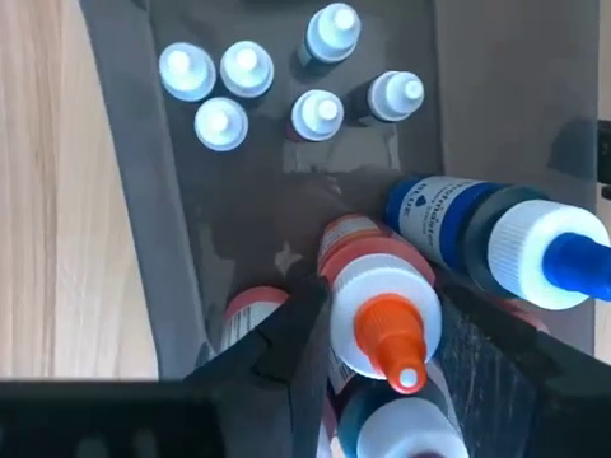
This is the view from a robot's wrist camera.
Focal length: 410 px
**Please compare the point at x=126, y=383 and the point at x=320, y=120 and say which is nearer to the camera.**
the point at x=126, y=383

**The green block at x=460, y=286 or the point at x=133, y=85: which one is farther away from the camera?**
no green block in this image

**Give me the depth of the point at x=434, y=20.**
18.2 cm

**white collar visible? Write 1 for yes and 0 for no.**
1

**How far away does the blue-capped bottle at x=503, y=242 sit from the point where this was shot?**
10.8 cm

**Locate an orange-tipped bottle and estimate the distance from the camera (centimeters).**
x=383, y=323, 8.8 cm

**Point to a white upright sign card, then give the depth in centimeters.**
not in the image

